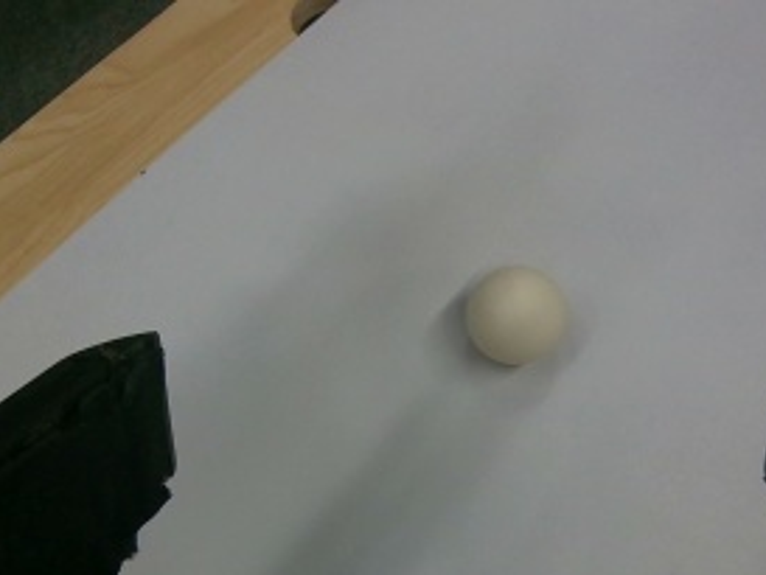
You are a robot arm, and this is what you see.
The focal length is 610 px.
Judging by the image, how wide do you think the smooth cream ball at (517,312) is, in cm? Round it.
4 cm
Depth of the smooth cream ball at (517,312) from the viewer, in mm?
232 mm
